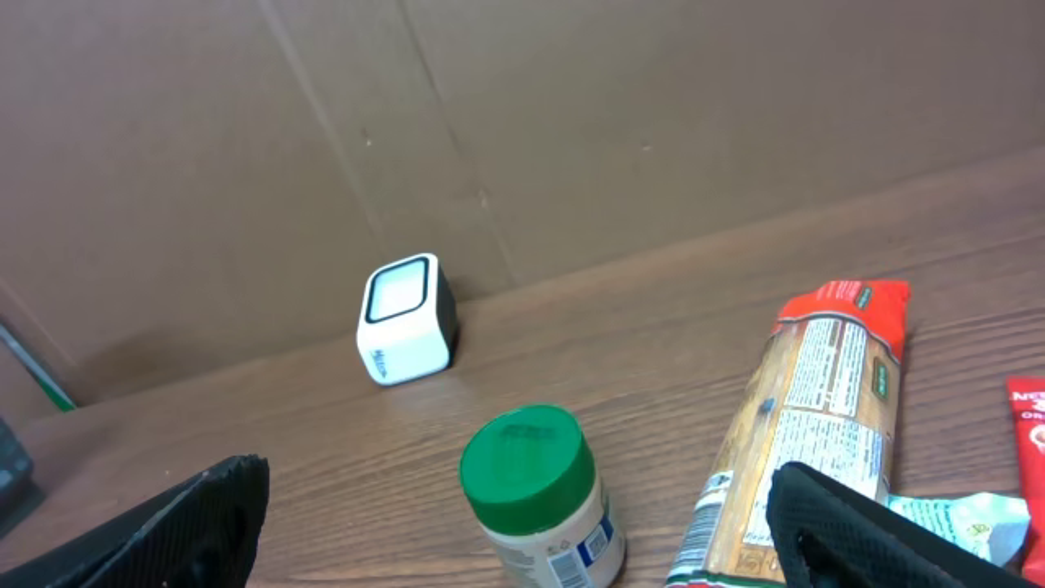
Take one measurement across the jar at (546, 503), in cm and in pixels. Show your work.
Real span ≈ 6.0 cm
Endpoints: (485, 532), (599, 480)
Span in the image = √((599 − 485)² + (532 − 480)²) = 125 px
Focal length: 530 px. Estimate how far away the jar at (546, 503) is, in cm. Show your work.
Depth = focal length × real span / span in the image = 530 × 6.0 / 125 = 25.4 cm
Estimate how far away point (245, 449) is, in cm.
53.9
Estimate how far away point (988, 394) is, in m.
0.290
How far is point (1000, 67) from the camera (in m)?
0.482
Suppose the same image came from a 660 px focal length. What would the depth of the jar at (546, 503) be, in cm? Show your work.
Depth = focal length × real span / span in the image = 660 × 6.0 / 125 = 31.7 cm
